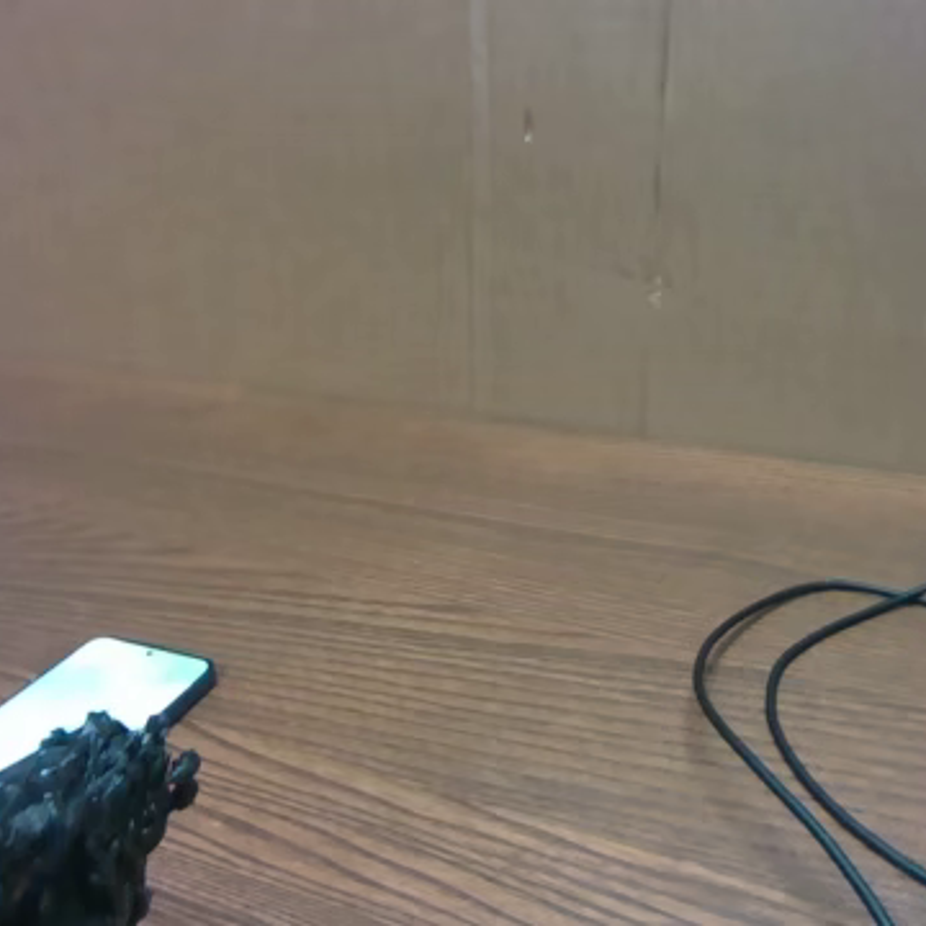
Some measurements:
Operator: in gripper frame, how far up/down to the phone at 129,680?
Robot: 18.1 cm down
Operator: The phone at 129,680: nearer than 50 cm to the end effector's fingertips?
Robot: yes
